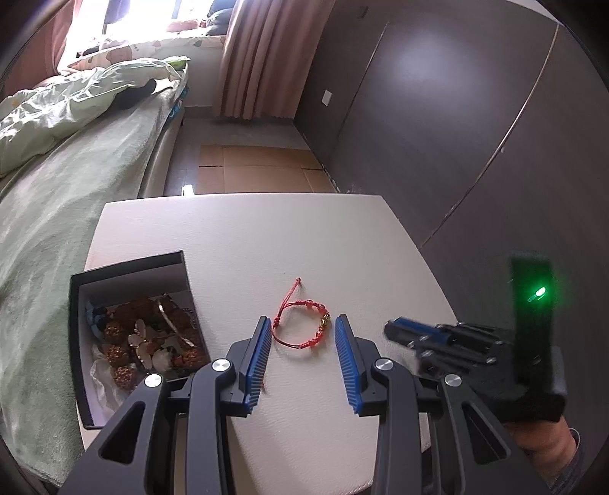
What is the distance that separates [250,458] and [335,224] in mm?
286

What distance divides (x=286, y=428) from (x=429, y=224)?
2.351 ft

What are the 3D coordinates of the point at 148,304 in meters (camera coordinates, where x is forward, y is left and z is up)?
(0.151, 0.122, -0.034)

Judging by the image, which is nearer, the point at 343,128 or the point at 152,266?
the point at 152,266

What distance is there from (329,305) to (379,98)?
0.949 metres

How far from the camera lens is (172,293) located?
184 mm

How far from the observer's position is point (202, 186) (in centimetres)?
94.1

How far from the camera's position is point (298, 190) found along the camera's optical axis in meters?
1.093

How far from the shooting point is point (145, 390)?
56 mm

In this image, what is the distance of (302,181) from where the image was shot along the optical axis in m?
1.150

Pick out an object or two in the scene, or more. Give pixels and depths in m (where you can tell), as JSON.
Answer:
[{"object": "dark wardrobe wall", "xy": [457, 133], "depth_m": 0.511}, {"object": "white table", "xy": [244, 236], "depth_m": 0.260}, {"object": "black box", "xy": [82, 343]}, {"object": "red beaded cord bracelet", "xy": [305, 328]}]

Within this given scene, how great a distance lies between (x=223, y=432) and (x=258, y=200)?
0.286 metres

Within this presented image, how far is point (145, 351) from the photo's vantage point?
5.32 inches

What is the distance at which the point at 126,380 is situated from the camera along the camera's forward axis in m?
0.112

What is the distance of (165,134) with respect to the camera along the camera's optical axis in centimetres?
66.9

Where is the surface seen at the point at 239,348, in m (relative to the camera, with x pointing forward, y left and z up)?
(0.091, 0.027, -0.037)

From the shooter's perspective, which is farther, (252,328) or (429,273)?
(429,273)

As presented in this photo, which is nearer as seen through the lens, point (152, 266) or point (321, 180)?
point (152, 266)
